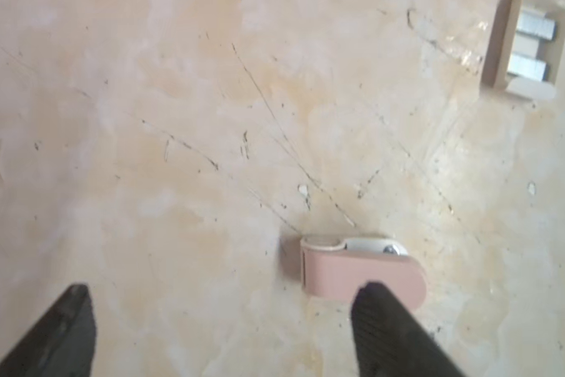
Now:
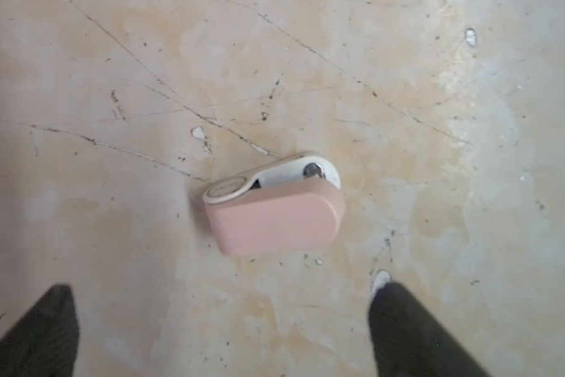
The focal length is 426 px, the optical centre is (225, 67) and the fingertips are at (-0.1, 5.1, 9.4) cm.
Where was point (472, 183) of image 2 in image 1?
[510, 307]
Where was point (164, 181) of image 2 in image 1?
[264, 220]
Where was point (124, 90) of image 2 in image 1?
[255, 135]
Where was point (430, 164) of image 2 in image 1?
[480, 280]
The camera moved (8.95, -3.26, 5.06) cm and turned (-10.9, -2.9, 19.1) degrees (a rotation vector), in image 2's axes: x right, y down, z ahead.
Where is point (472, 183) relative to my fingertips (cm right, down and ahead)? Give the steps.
Same point in image 1: (510, 307)
Lens distortion: small
Without the rotation = (510, 307) rotated by (10.9, 2.9, -19.1) degrees = (572, 114)
Disparity in x = 572 - 472 = 100 px
Pixels from centre = 572 - 225 = 347 px
Depth = (focal length * move right - pixels from centre * move ahead) / disparity = (426 * 8.95 - 347 * 5.06) / 100 = (3812.7 - 1755.82) / 100 = 2056.88 / 100 = 20.6 cm
Right of the camera ≈ 12.0 cm
Down from the camera ≈ 5.2 cm
From the fingertips = (right, down, depth) - fingertips = (12.0, 5.2, 20.6) - (-0.1, 5.1, 9.4) = (12.1, 0.1, 11.2) cm
Between the fingers? no
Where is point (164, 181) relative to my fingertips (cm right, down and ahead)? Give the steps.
Same point in image 1: (264, 220)
Lens distortion: small
Without the rotation = (264, 220) rotated by (10.9, 2.9, -19.1) degrees = (317, 112)
Disparity in x = 317 - 164 = 153 px
Pixels from centre = 317 - 225 = 92 px
Depth = (focal length * move right - pixels from centre * move ahead) / disparity = (426 * 8.95 - 92 * 5.06) / 153 = (3812.7 - 465.52) / 153 = 3347.18 / 153 = 21.9 cm
Right of the camera ≈ -3.1 cm
Down from the camera ≈ 5.5 cm
From the fingertips = (right, down, depth) - fingertips = (-3.1, 5.5, 21.9) - (-0.1, 5.1, 9.4) = (-3.0, 0.4, 12.5) cm
Between the fingers? no
